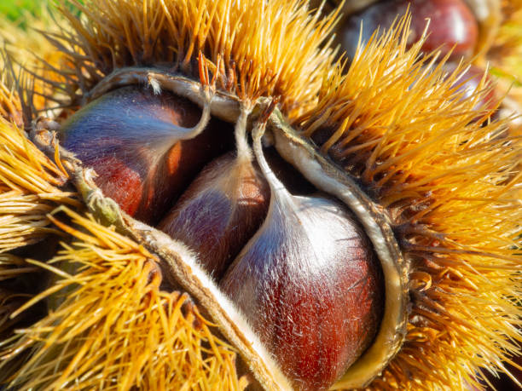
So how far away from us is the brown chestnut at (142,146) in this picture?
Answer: 11 centimetres
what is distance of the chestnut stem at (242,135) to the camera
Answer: 11 centimetres
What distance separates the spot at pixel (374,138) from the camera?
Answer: 11 centimetres
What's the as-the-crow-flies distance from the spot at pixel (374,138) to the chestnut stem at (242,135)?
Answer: 2 centimetres
